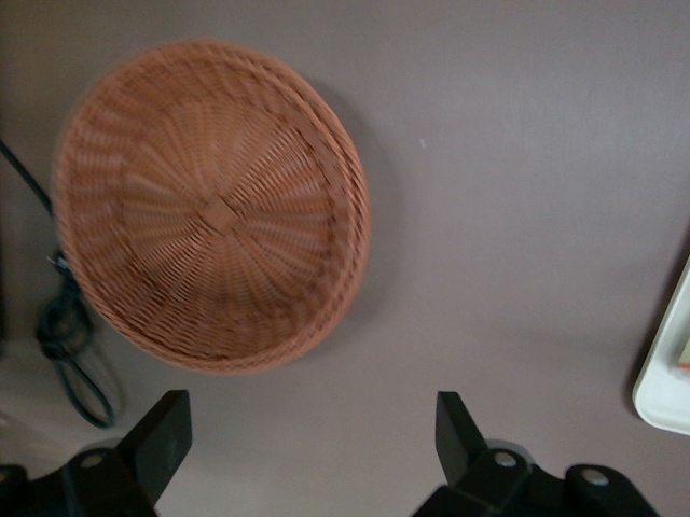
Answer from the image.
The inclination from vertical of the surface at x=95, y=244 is 31°.
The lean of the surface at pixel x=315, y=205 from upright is 89°.
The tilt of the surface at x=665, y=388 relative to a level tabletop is 1°.
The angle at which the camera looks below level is 75°.
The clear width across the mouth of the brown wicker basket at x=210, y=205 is 27 cm.
